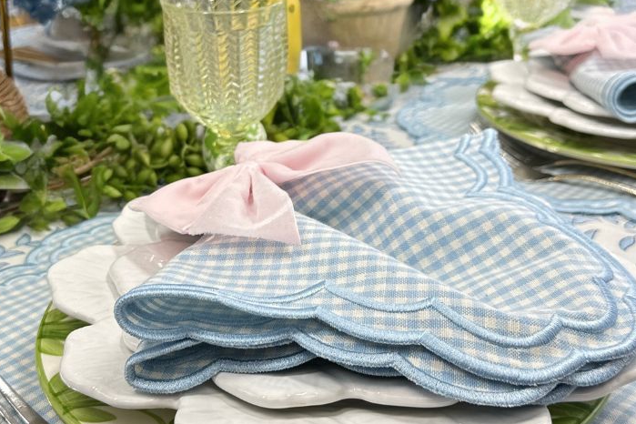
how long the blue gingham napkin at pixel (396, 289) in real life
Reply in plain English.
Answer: Approximately 0.23 m.
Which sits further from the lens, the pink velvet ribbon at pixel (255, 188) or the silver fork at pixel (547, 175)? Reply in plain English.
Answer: The silver fork is the farther one.
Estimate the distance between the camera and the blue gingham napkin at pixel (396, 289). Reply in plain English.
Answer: Roughly 0.59 m from the viewpoint.
